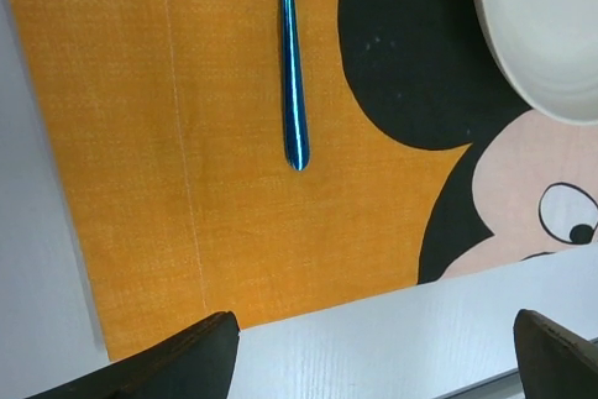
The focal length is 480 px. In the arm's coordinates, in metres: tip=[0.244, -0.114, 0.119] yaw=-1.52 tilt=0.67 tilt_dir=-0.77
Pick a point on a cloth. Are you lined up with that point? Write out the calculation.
Cloth: at (436, 178)
Where the gripper would land if lowered vertically: (266, 222)
Gap right in the image ≈ 0.099 m
Gap up in the image ≈ 0.007 m
Image right, in the arm's axes = (cos(yaw), sin(yaw)) = (cos(-1.52), sin(-1.52)) = (0.051, -0.999)
Image up, in the arm's axes = (-sin(yaw), cos(yaw)) = (0.999, 0.051)
Move = gap right · image right + gap up · image up = 0.099 · (0.051, -0.999) + 0.007 · (0.999, 0.051) = (0.012, -0.099) m
Target = tip + move = (0.244, -0.114) + (0.012, -0.099) = (0.256, -0.213) m
Distance to move = √(0.012² + (-0.099)²) = 0.100 m
Lined up (within 0.02 m)? 0.100 ≥ 0.02, so no
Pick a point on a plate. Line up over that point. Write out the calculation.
Plate: at (588, 37)
Where the gripper would land if lowered vertically: (266, 222)
Gap right in the image ≈ 0.198 m
Gap up in the image ≈ 0.079 m
Image right, in the arm's axes = (cos(yaw), sin(yaw)) = (cos(-1.52), sin(-1.52)) = (0.051, -0.999)
Image up, in the arm's axes = (-sin(yaw), cos(yaw)) = (0.999, 0.051)
Move = gap right · image right + gap up · image up = 0.198 · (0.051, -0.999) + 0.079 · (0.999, 0.051) = (0.089, -0.194) m
Target = tip + move = (0.244, -0.114) + (0.089, -0.194) = (0.333, -0.308) m
Distance to move = √(0.089² + (-0.194)²) = 0.213 m
Lined up before the move (within 0.02 m)? 0.213 ≥ 0.02, so no
